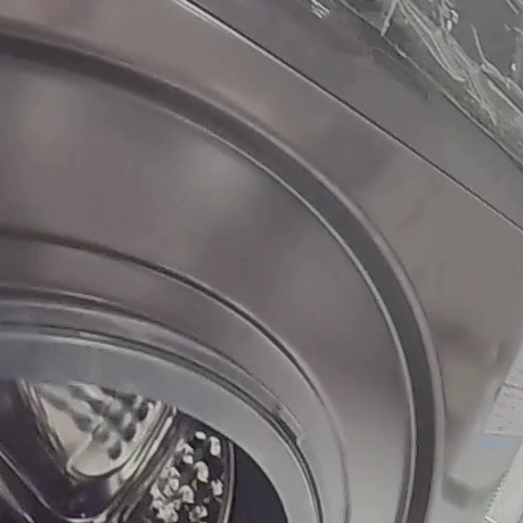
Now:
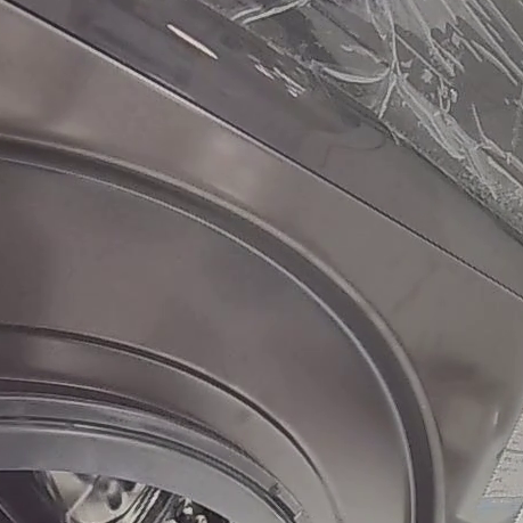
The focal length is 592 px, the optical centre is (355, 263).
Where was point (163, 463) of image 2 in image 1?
[167, 377]
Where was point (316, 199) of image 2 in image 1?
[321, 113]
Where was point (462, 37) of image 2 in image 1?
out of view
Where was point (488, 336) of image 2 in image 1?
[487, 267]
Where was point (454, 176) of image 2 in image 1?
[456, 98]
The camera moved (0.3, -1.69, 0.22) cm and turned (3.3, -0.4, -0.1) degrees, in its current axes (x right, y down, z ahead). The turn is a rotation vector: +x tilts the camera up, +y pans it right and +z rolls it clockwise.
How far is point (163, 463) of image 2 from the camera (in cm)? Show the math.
In image 1: (167, 377)
Lens distortion: too large to triangulate
Estimated depth ≈ 17.8 cm
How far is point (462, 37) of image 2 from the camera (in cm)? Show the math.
In image 1: out of view, so can't triangulate
Estimated depth ≈ 20.4 cm
